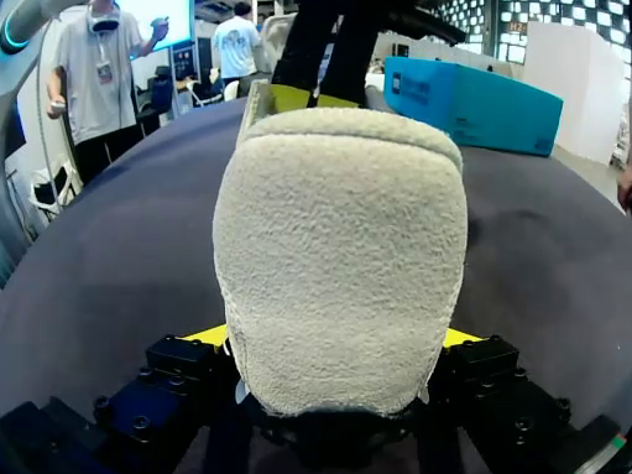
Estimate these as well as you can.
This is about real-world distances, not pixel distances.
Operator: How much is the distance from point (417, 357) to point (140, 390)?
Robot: 7.9 cm.
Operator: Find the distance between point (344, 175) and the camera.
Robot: 5.3 cm.
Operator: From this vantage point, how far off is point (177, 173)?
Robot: 31.7 cm.
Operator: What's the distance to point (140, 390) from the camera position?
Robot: 5.2 cm.
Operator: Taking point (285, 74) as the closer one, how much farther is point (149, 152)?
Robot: 30.9 cm.
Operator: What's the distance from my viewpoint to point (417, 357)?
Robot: 6.0 cm.
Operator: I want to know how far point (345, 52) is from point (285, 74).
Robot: 3.3 cm.
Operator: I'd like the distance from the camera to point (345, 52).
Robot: 10.7 cm.
